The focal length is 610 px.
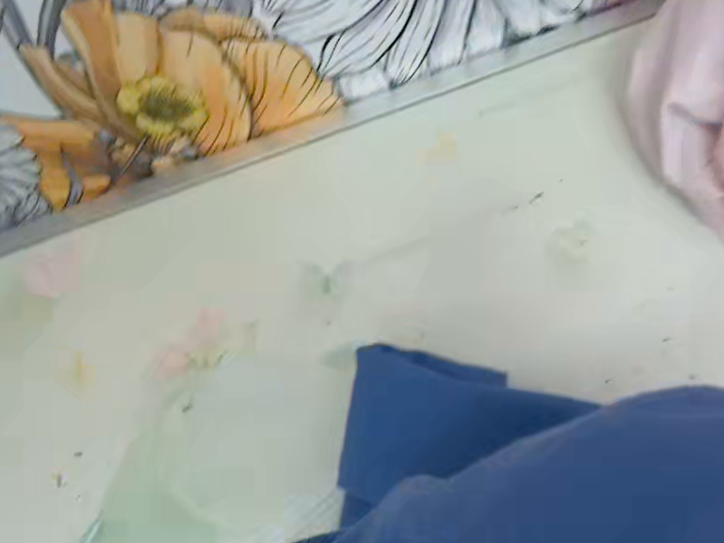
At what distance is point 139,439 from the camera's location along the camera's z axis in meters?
0.475

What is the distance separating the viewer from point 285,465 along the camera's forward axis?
43.4cm

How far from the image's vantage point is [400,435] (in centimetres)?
36.1

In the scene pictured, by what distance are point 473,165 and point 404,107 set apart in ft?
0.302

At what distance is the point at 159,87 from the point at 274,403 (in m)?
0.256

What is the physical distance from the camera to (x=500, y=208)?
48.5 cm

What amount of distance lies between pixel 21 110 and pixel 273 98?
182 mm

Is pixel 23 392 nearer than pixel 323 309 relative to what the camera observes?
No

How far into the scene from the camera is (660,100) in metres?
0.424

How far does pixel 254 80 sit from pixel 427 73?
150 millimetres

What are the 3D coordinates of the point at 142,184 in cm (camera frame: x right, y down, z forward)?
(-18.3, -6.6, 60.9)

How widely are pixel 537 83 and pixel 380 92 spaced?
145 mm

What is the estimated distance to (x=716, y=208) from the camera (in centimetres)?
41.3

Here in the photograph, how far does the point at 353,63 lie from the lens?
0.567 m

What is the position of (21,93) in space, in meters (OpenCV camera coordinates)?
(-0.238, -0.116, 0.533)

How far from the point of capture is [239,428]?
18.00 inches

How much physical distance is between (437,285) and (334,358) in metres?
0.092

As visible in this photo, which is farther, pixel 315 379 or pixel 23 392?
pixel 23 392

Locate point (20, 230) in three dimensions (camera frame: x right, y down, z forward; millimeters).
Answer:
(-284, -26, 617)

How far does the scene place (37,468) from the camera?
0.486 meters
